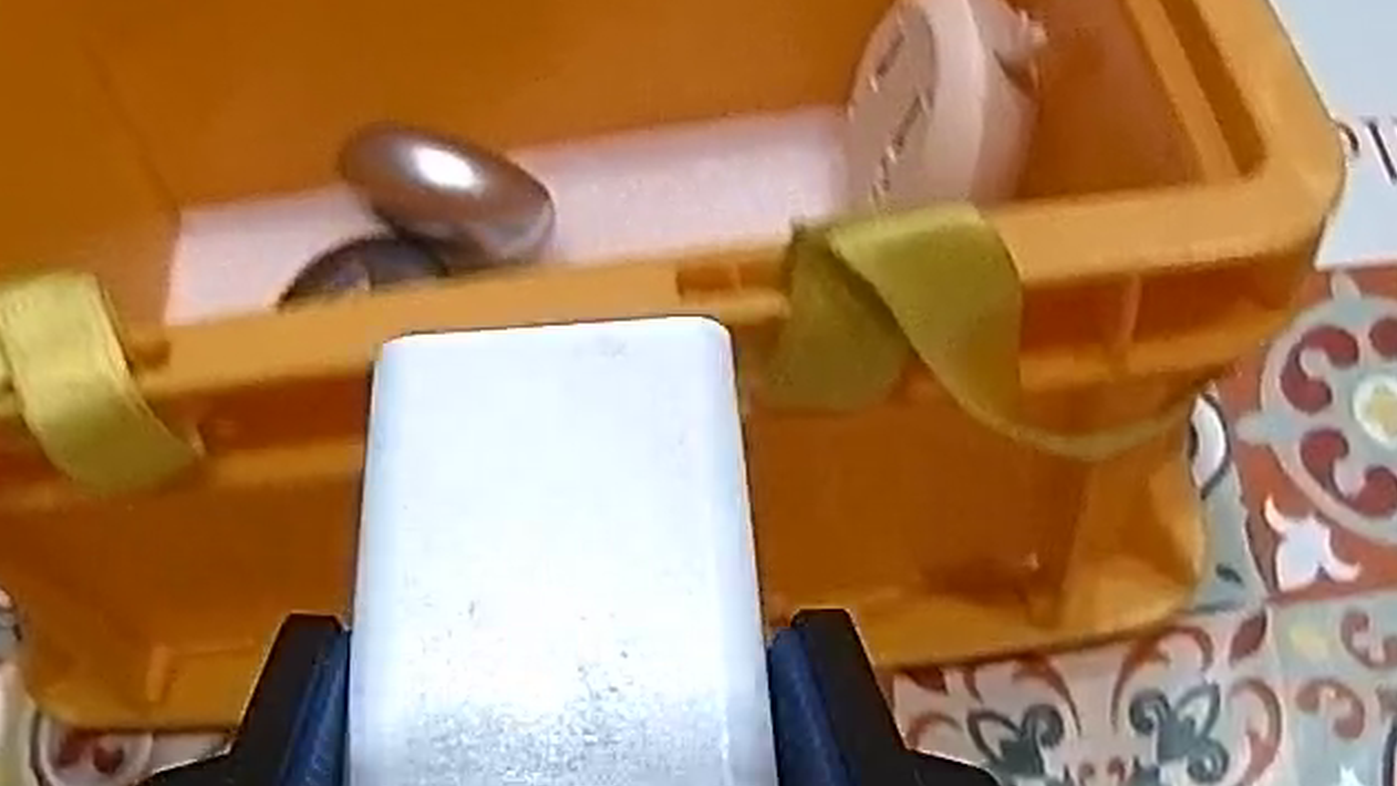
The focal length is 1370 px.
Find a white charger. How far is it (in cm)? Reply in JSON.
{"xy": [561, 598], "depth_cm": 11.1}
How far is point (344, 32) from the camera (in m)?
0.38
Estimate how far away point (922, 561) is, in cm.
28.9
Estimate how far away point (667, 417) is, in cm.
12.0
